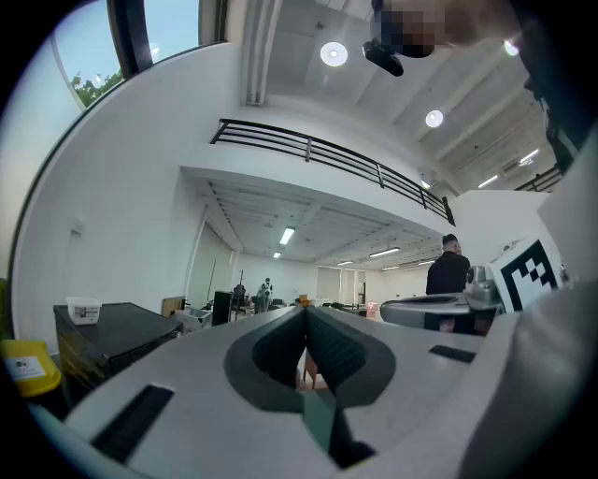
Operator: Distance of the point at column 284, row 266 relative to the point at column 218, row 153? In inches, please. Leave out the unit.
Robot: 215
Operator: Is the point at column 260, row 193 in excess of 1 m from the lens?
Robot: Yes
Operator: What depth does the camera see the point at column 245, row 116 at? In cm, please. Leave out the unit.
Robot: 224
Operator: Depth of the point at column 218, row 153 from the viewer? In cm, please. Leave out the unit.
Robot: 155
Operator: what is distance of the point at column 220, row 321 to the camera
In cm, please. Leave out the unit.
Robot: 277
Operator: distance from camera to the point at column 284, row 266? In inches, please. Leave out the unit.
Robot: 253
